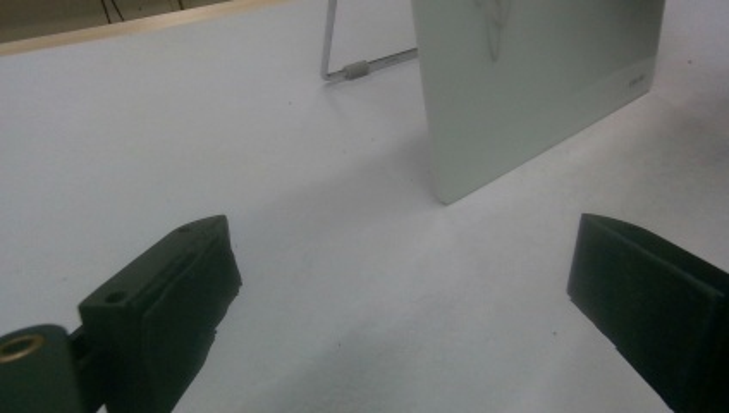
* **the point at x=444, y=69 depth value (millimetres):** 165
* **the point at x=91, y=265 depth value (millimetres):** 166
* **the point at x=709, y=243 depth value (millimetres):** 178
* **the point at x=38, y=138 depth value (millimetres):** 227
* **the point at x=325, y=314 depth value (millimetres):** 152
